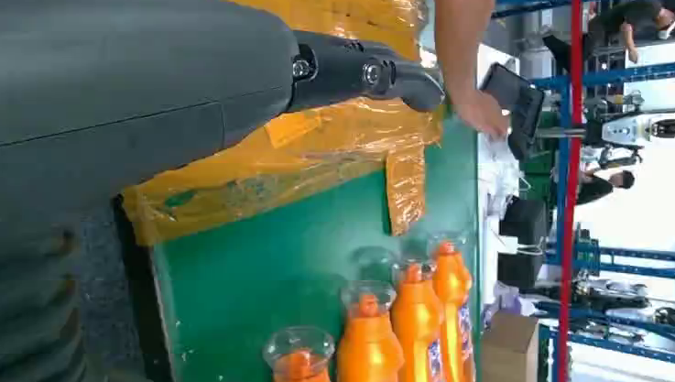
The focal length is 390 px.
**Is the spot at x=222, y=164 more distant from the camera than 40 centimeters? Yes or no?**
no

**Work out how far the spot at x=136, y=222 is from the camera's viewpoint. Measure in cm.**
25.5 centimeters

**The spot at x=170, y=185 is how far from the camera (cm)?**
27.2 centimeters

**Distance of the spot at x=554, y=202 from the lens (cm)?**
237.5 centimeters

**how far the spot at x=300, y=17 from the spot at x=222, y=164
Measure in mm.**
191 millimeters

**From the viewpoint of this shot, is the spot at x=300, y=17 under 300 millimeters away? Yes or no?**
no

